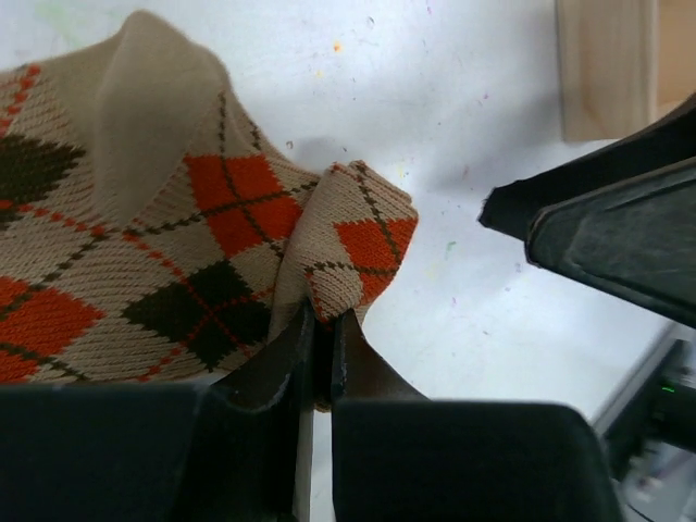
[INFO] estimated depth of the spot at <188, 315> (cm): 12.3
[INFO] estimated depth of the spot at <529, 505> (cm): 2.8
[INFO] estimated depth of the spot at <464, 25> (cm): 20.4
[INFO] estimated depth of the spot at <611, 436> (cm): 37.0
[INFO] estimated depth of the spot at <518, 457> (cm): 3.0
[INFO] estimated depth of the spot at <183, 76> (cm): 10.7
[INFO] direct distance the spot at <518, 457>–the spot at <183, 76> (cm): 11.2
